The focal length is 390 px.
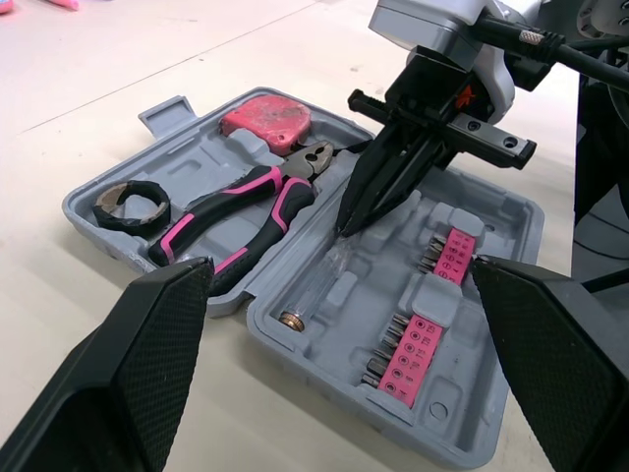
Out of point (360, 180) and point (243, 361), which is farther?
point (360, 180)

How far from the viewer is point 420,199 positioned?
26.7 cm

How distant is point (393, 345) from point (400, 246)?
0.231ft

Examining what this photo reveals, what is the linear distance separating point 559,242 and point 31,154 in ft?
1.251

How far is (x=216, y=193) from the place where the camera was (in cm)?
24.1

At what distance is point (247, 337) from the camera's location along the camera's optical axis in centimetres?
19.3

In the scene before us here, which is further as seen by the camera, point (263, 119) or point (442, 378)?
point (263, 119)

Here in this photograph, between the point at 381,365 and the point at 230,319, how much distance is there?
3.11 inches

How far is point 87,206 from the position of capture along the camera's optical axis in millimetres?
227

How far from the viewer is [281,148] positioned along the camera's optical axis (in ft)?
0.951

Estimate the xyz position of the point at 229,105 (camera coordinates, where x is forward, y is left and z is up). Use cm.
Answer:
(31.2, 6.5, 10.3)

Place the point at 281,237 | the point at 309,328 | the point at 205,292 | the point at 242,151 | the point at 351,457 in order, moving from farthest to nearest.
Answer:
the point at 242,151, the point at 281,237, the point at 309,328, the point at 351,457, the point at 205,292

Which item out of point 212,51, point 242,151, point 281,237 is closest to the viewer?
point 281,237

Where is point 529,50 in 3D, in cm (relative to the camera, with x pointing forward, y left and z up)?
(14.0, -8.0, 6.7)

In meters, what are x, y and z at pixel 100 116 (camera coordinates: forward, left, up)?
(0.321, 0.175, 0.097)

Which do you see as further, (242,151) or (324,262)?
(242,151)

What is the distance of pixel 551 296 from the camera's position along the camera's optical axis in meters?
0.069

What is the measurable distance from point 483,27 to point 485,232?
0.142 metres

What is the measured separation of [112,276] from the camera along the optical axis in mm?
211

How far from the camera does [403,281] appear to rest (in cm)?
22.1

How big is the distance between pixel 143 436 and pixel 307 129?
0.893ft

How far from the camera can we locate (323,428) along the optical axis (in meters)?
0.166

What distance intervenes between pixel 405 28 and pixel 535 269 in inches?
4.62
